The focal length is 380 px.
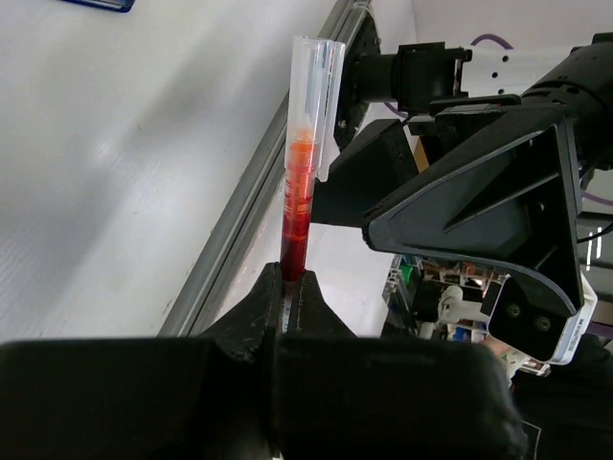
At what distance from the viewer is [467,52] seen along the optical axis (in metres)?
0.432

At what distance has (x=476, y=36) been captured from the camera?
0.712 meters

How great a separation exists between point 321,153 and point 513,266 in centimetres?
9.9

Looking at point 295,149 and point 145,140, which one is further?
point 145,140

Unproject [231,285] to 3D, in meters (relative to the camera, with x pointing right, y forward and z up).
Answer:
(-0.073, 0.365, -0.050)

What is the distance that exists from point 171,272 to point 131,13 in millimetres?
183

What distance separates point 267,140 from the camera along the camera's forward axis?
0.388 m

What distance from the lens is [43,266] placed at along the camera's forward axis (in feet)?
0.706

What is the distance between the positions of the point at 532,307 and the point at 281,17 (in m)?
0.342

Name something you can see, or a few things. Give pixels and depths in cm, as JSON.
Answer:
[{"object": "red pen", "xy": [296, 206], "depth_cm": 12.8}, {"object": "metal rail", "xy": [239, 206], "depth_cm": 36.6}]

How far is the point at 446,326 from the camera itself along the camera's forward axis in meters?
1.047

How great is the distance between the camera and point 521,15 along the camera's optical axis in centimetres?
65.1

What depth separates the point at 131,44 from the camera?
24.2cm

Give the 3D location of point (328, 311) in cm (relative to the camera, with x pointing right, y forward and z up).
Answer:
(0.6, 9.7, -2.0)

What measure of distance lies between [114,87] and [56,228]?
9.4 cm

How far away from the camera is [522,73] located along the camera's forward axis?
16.74 inches

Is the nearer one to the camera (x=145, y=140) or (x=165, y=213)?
(x=145, y=140)

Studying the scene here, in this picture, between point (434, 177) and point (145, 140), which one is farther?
point (145, 140)
